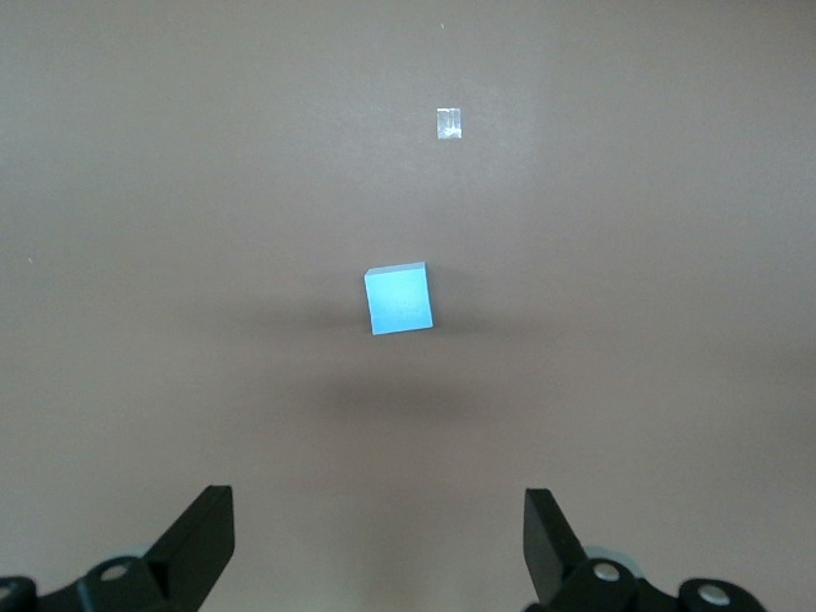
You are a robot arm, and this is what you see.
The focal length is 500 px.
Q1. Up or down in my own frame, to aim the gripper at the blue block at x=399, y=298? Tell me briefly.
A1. Go up.

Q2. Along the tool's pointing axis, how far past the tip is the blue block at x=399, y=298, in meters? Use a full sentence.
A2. The fingertips would come level with the blue block at x=399, y=298 after a forward move of 0.328 m.

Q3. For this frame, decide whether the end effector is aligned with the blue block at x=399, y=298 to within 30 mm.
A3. no

